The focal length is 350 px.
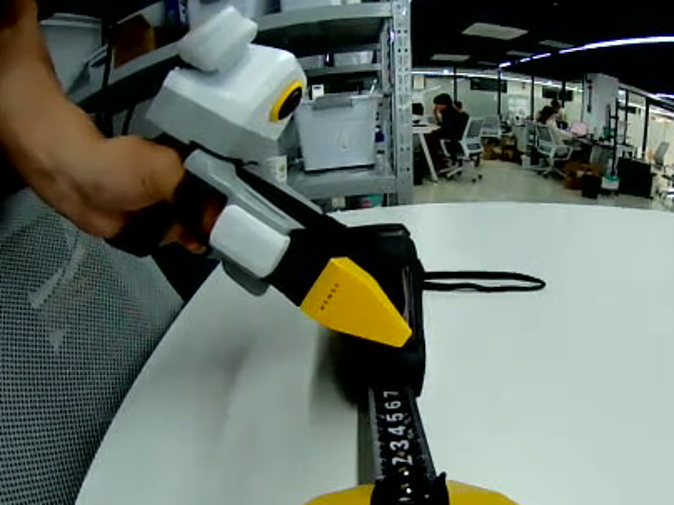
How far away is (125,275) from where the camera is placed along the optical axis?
0.999 feet

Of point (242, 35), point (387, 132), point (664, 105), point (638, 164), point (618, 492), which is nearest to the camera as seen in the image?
point (618, 492)

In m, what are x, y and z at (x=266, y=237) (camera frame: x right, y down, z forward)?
(-0.033, -0.008, 0.161)

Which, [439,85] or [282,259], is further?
[439,85]

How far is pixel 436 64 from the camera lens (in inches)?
219.61

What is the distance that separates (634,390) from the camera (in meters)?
0.147

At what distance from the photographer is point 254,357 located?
0.800ft

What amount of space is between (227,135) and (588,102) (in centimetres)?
652.8

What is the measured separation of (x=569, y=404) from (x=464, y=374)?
6.8 centimetres

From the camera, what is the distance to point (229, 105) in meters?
0.169

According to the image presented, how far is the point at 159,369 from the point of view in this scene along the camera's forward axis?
246mm

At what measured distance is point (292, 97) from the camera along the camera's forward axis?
0.200 meters

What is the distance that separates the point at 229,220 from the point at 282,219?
27 millimetres

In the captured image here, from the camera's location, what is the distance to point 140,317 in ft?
1.005

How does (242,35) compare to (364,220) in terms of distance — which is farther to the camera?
(364,220)

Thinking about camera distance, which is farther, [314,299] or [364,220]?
[364,220]

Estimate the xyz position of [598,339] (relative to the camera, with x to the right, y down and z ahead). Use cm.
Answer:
(18.8, 5.7, 20.0)

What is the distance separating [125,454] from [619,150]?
5.528 metres

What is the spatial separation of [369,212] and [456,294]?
282mm

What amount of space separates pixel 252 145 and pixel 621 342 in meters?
0.285

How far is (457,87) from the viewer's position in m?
5.549

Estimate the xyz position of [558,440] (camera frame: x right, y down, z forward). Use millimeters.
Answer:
(109, 93, 133)

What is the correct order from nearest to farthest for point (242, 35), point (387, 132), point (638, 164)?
point (242, 35) < point (387, 132) < point (638, 164)
